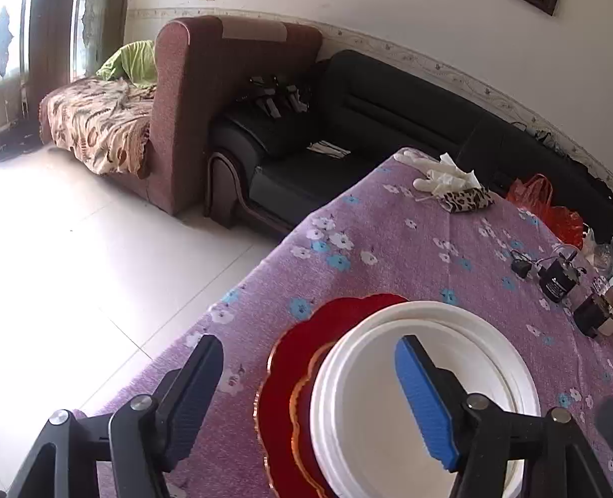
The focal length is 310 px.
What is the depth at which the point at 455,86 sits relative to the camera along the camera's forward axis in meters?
1.37

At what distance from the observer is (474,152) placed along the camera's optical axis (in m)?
1.25

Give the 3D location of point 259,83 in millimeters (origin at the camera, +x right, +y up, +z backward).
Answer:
(-202, 711, -1174)

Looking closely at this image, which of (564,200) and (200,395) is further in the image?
(564,200)

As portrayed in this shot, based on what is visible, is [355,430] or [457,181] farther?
[457,181]

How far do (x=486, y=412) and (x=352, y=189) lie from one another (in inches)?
16.47

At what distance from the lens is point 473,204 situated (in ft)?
1.69

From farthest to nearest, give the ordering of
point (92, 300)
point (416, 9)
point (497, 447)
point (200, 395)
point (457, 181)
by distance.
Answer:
point (416, 9) > point (92, 300) > point (457, 181) > point (200, 395) > point (497, 447)

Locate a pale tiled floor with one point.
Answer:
(34, 270)

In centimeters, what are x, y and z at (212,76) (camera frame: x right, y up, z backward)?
(-36.7, 67.6, -103.1)

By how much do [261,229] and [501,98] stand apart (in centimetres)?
145.2

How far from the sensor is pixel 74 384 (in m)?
0.74

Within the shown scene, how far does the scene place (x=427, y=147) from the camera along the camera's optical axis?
134.8 cm

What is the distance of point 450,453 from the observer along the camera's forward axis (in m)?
0.06

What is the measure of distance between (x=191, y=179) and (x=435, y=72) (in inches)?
55.01

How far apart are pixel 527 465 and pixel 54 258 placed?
1.58 meters

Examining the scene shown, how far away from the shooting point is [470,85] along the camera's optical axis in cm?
132.4

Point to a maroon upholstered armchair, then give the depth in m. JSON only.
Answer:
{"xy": [210, 86], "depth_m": 1.055}

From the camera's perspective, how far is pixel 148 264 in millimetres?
1193
